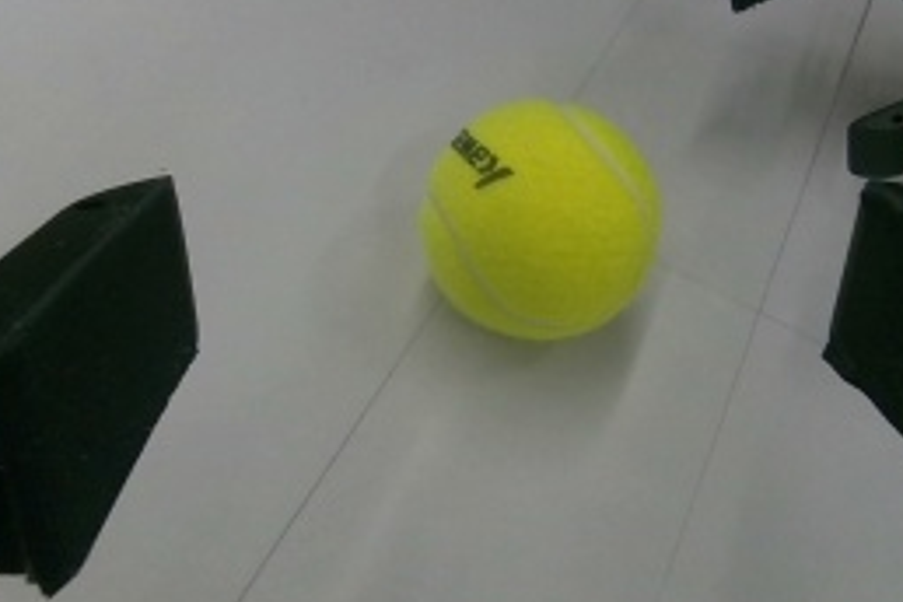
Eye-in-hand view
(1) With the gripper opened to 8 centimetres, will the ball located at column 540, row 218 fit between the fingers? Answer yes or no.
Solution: Yes.
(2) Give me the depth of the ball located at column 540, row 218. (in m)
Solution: Roughly 0.184 metres.
